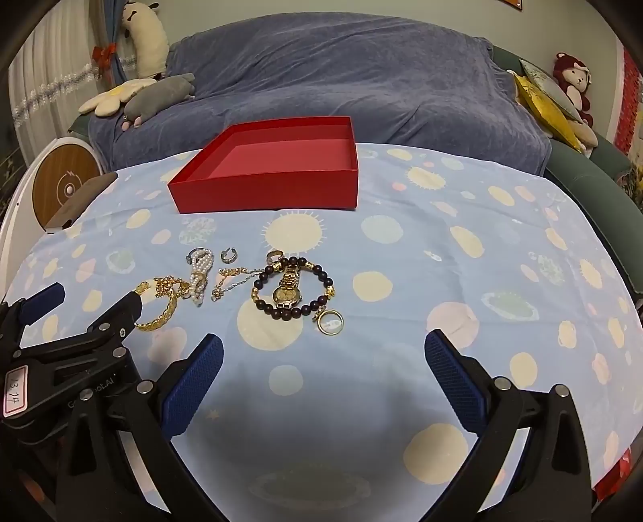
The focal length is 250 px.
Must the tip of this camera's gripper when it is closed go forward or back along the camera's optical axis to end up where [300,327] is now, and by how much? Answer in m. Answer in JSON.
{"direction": "forward", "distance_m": 0.058}

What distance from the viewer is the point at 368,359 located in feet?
0.55

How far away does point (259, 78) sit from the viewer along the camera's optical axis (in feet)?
3.19

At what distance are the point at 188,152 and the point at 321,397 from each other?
1.718 feet

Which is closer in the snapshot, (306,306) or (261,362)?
(261,362)

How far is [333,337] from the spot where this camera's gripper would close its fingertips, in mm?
56

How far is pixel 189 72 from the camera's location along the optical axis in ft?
3.38

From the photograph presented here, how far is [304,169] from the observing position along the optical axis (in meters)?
0.36

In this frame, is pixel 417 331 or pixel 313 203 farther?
pixel 313 203

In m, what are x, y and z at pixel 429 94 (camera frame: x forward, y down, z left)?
(0.823, -0.722, -0.466)

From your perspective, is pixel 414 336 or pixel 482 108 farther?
pixel 482 108

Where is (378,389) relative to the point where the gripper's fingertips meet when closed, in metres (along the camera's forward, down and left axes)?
(0.022, 0.052, -0.038)

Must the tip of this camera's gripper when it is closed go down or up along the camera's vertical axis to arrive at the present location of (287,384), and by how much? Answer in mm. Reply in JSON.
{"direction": "down", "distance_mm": 49}

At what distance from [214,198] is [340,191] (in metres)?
0.15

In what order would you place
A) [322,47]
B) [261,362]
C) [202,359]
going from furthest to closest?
[322,47] > [261,362] > [202,359]

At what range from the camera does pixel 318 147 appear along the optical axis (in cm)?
41.5

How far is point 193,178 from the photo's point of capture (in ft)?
1.05

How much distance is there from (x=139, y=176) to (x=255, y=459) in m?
0.55

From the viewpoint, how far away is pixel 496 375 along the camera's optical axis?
0.14 m

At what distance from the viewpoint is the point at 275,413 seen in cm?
14.1

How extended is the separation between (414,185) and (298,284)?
229 millimetres

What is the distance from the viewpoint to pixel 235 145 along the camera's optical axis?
447 mm

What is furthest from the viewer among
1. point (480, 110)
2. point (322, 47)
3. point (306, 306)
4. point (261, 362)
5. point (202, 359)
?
point (322, 47)

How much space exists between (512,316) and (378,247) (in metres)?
0.15

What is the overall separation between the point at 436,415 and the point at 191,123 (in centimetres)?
110.4

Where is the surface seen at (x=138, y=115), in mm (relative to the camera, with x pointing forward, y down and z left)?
(804, -715, 900)

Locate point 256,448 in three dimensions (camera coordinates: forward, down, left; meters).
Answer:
(0.123, 0.122, 0.042)
